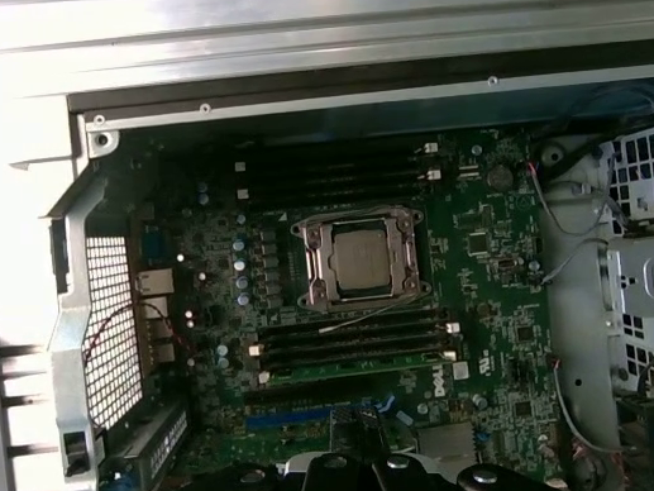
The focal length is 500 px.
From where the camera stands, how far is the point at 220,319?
38.4 cm

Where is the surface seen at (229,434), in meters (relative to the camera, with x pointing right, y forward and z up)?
(-0.074, 0.385, -0.144)

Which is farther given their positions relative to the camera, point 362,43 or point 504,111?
point 362,43

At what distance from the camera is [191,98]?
0.761 ft

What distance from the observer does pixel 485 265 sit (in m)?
0.391

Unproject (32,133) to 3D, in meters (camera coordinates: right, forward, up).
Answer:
(-0.138, 0.231, 0.052)

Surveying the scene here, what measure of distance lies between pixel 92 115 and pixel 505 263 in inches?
11.96

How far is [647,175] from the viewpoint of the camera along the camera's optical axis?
351 mm

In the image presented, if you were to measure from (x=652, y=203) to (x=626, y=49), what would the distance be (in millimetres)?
154

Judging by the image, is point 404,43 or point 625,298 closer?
point 625,298

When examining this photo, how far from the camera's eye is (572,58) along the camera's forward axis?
0.776ft

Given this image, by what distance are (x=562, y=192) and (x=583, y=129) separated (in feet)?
0.181

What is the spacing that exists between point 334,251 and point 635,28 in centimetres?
31.6

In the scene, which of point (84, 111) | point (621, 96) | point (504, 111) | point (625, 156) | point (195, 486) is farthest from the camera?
point (625, 156)

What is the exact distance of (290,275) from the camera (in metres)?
0.385

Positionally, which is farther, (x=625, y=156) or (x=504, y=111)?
(x=625, y=156)

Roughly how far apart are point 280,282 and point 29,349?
21.1 centimetres

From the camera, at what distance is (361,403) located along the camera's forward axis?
1.277 ft

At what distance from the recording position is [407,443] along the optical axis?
382mm

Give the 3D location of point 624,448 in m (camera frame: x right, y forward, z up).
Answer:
(0.208, 0.350, -0.142)

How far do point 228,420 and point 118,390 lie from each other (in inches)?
4.25

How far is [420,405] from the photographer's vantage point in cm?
39.0

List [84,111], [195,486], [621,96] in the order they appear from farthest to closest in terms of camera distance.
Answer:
[621,96], [84,111], [195,486]
